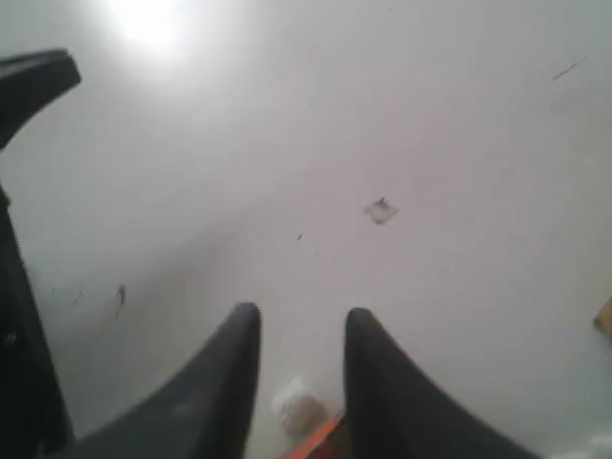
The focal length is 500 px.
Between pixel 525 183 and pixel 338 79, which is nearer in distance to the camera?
pixel 525 183

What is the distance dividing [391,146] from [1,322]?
34.6 cm

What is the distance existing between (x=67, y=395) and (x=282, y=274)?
0.591 feet

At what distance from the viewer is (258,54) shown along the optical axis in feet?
1.700

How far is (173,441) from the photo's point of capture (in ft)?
0.214

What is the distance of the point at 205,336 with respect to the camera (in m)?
0.373

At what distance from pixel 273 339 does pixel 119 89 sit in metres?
0.343

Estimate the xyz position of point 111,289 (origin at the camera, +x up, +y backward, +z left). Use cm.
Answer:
(-4.9, -41.1, 15.9)

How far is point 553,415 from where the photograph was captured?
299 mm

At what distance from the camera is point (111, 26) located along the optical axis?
606 millimetres

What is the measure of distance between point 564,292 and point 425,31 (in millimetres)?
286

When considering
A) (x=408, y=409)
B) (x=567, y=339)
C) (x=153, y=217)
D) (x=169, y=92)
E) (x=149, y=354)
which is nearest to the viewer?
(x=408, y=409)

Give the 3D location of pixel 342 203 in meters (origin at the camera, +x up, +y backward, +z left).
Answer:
(0.021, -0.404, -0.030)

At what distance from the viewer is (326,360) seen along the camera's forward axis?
0.343 m

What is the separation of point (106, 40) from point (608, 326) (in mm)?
584

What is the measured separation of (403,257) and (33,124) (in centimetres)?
42.6

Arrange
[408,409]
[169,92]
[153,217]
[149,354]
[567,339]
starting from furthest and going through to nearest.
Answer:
[169,92] → [153,217] → [149,354] → [567,339] → [408,409]

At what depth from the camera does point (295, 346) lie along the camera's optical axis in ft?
1.159

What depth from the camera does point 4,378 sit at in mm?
391

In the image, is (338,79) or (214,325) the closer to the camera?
(214,325)

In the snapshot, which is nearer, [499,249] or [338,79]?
[499,249]

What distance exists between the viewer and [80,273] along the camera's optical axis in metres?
0.425

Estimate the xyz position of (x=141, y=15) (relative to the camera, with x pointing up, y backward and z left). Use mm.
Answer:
(262, -603, 200)
